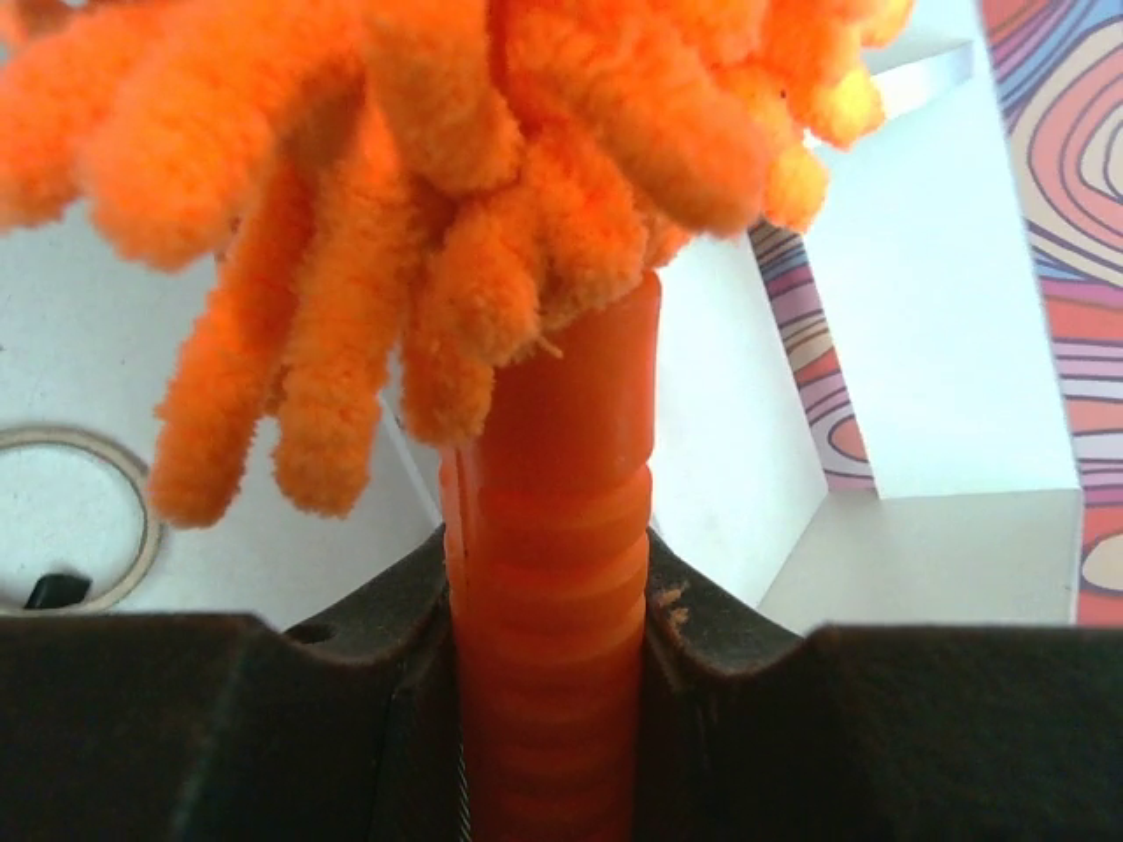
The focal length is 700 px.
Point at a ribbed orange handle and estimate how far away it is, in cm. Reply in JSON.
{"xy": [553, 527], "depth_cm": 6.9}
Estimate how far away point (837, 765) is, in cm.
3.2
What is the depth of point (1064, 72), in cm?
47.5
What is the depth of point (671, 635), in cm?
7.7
